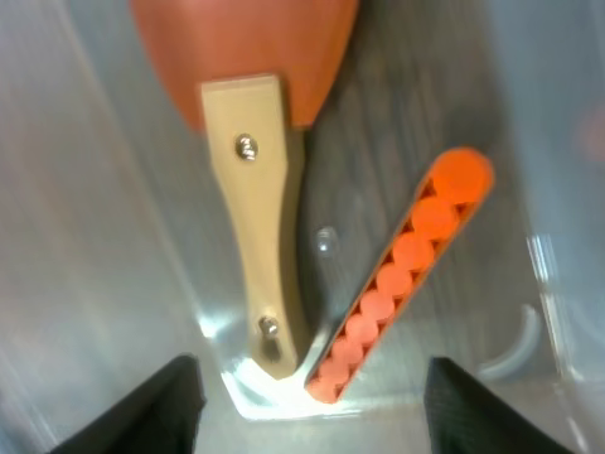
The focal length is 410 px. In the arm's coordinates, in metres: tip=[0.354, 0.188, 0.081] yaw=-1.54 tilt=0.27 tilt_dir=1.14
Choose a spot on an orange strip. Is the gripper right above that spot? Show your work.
Orange strip: at (401, 273)
Spot straight below the gripper: (359, 246)
Error right in the image ~ 0.019 m
Error up in the image ~ 0.000 m
Image right, in the arm's axes = (cos(yaw), sin(yaw)) = (cos(-1.54), sin(-1.54)) = (0.031, -1.000)
Image up, in the arm's axes = (-sin(yaw), cos(yaw)) = (1.000, 0.031)
Move = error right * image right + error up * image up = 0.019 * (0.031, -1.000) + 0.000 * (1.000, 0.031) = (0.001, -0.019) m
Target = tip + move = (0.354, 0.188) + (0.001, -0.019) = (0.355, 0.169) m
Distance to move = sqrt(0.001**2 + (-0.019)**2) = 0.019 m
Lined up (within 0.02 m)? 0.019 < 0.02, so yes
